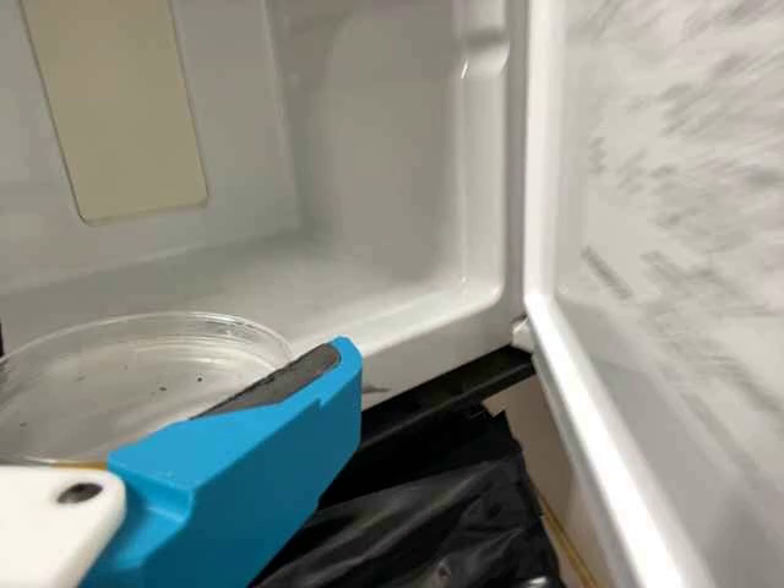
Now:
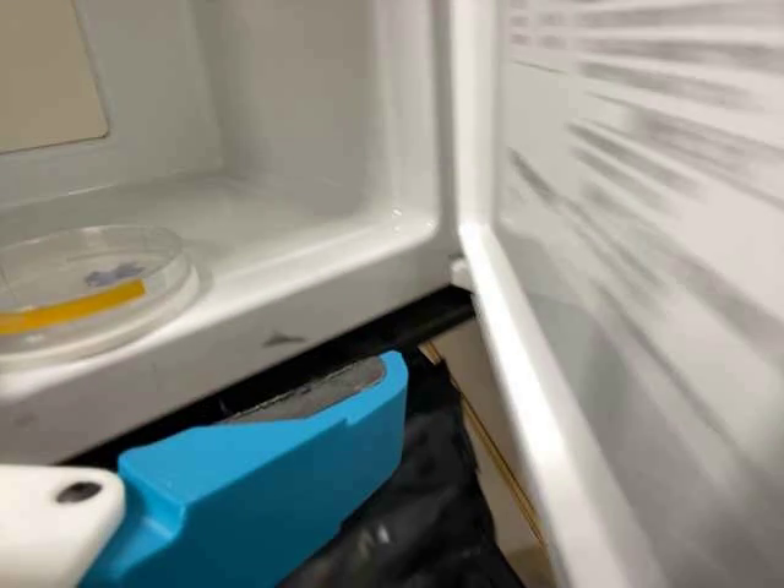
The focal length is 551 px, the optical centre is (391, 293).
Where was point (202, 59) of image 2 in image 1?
[288, 137]
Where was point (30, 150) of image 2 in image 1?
[140, 215]
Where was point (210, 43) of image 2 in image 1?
[296, 125]
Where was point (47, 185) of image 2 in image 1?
[152, 245]
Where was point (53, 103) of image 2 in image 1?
[162, 176]
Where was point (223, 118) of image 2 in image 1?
[303, 187]
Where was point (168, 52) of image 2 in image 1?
[260, 132]
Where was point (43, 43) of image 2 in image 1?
[158, 126]
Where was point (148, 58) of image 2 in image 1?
[243, 137]
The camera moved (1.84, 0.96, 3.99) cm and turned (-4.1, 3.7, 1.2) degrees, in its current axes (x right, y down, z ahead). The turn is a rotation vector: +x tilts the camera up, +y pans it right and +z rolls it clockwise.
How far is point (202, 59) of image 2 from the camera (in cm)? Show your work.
Match in image 1: (288, 137)
Lens distortion: small
Corrected for the turn = (288, 137) rotated by (4.1, -3.7, -1.2) degrees = (244, 93)
Shift in x = 244 − 202 = 42 px
Pixels from centre = 244 − 391 = -147 px
Depth = (focal length × move right − pixels from centre × move ahead) ÷ shift = (551 × 1.84 − (-147) × 3.99) ÷ 42 = (1013.84 − (-586.53)) ÷ 42 = 1600.37 ÷ 42 = 38.1 cm
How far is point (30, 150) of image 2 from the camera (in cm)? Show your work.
Match in image 1: (140, 215)
Lens distortion: small
Corrected for the turn = (140, 215) rotated by (4.1, -3.7, -1.2) degrees = (90, 177)
Shift in x = 90 − 30 = 60 px
Pixels from centre = 90 − 391 = -301 px
Depth = (focal length × move right − pixels from centre × move ahead) ÷ shift = (551 × 1.84 − (-301) × 3.99) ÷ 60 = (1013.84 − (-1200.99)) ÷ 60 = 2214.83 ÷ 60 = 36.9 cm
